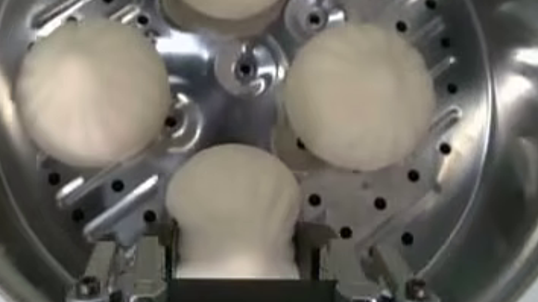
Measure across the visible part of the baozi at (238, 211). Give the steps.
Real span ≈ 6.0 cm
Edges: (169, 211), (298, 211)
Apparent span = 298 - 169 = 129 px
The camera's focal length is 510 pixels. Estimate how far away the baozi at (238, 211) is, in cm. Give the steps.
Distance from the camera = focal length × real span / apparent span = 510 × 6.0 / 129 = 23.7 cm
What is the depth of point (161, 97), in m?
0.26
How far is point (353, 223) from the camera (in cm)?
26.4
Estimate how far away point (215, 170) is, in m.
0.24
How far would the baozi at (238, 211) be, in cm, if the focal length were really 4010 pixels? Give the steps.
Distance from the camera = focal length × real span / apparent span = 4010 × 6.0 / 129 = 186.5 cm
